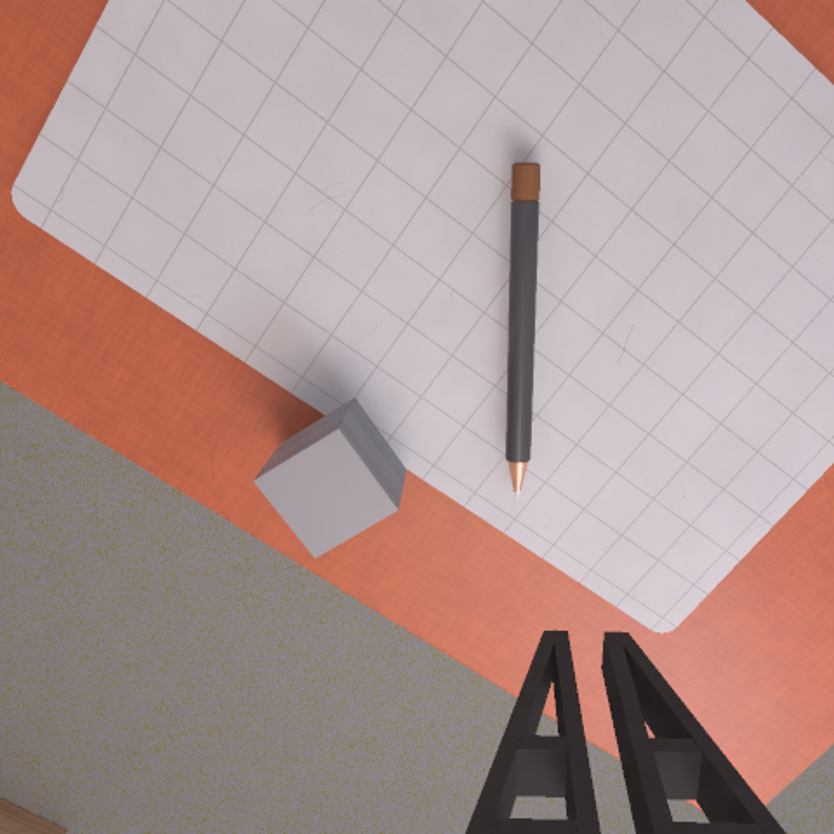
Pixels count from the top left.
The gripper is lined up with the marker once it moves 0.1 in to the left and 0.5 in up.
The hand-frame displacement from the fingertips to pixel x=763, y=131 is 3.7 in to the right, 3.4 in up and 8.9 in forward.
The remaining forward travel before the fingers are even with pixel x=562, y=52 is 8.7 in.
